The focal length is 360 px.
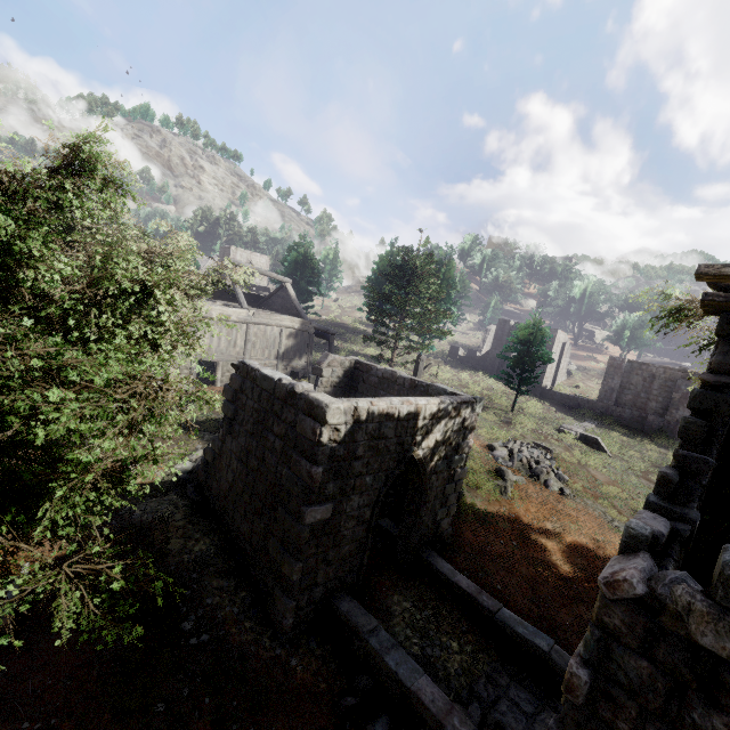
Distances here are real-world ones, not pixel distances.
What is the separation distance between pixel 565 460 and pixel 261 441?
19625mm

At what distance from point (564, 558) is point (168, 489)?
13.5 m

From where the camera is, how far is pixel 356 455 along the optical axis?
7.86 m

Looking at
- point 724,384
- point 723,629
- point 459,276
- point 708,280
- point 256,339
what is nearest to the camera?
point 723,629

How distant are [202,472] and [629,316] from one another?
64259mm

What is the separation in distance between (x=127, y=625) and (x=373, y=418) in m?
5.32

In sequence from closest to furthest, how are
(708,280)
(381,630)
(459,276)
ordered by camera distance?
(708,280) < (381,630) < (459,276)

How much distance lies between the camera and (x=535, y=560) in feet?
40.2

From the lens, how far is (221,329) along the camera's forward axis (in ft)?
72.5

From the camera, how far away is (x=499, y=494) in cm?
1545

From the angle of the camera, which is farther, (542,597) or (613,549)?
(613,549)

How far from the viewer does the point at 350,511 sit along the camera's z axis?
8.16 meters

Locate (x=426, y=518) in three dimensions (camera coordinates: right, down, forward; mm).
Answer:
(1745, 4387, 10438)

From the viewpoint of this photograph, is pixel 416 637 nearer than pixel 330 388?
Yes

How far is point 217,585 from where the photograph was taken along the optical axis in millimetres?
8438

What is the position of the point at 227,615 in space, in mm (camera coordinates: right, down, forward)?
(-2949, 5372, 7832)

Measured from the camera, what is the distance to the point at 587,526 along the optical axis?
14.9 metres

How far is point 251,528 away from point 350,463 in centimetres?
323

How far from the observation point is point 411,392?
12570mm

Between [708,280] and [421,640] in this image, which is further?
[421,640]

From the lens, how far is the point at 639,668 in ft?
11.1

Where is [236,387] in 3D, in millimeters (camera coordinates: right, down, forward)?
(-3409, 591, 9695)

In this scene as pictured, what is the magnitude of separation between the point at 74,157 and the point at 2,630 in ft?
25.9
